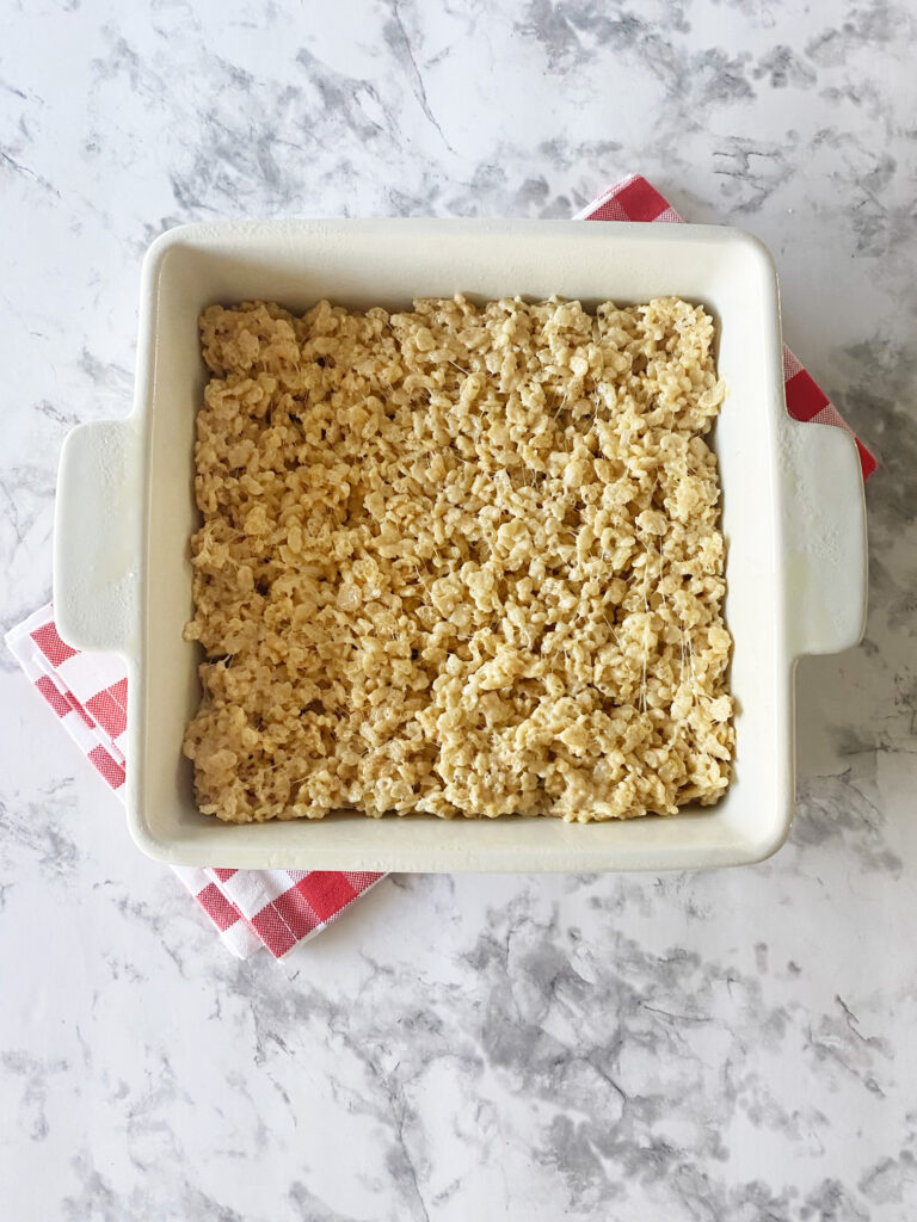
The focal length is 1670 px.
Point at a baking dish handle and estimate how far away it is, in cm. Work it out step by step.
Pixel: (823, 537)
Endpoints: (818, 424), (828, 652)
Apparent size = sqrt((828 - 818)^2 + (652 - 424)^2) = 228 px
Physical size: about 8.6 cm
Distance = focal length * physical size / apparent size = 1670 * 8.6 / 228 = 63.0 cm
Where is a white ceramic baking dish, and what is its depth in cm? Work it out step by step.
Pixel: (391, 269)
Endpoints: (60, 513), (861, 531)
Apparent size = sqrt((861 - 60)^2 + (531 - 513)^2) = 801 px
Physical size: about 31.0 cm
Distance = focal length * physical size / apparent size = 1670 * 31.0 / 801 = 64.6 cm
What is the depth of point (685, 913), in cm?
74.0
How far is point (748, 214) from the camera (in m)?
0.752
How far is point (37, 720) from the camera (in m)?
0.742
